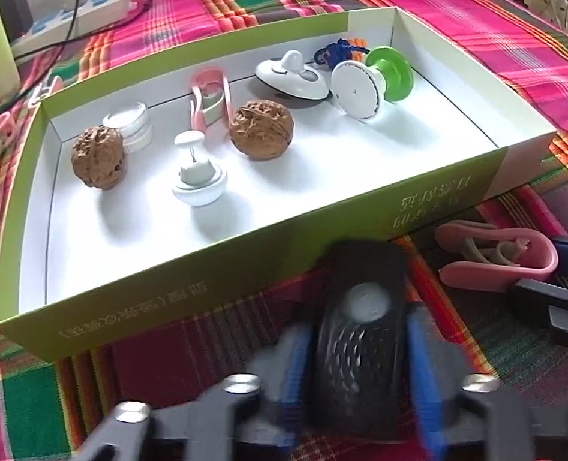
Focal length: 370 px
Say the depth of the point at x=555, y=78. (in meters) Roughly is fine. Approx. 0.22 meters.
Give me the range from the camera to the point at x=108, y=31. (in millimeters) Approx. 315 millimeters.
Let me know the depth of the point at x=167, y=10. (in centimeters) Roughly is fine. Approx. 33 centimeters.
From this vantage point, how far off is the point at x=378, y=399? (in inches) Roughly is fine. Approx. 4 inches.
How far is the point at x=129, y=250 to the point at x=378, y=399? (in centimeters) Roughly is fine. Approx. 12 centimeters.
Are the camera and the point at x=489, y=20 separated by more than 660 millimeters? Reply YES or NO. NO.
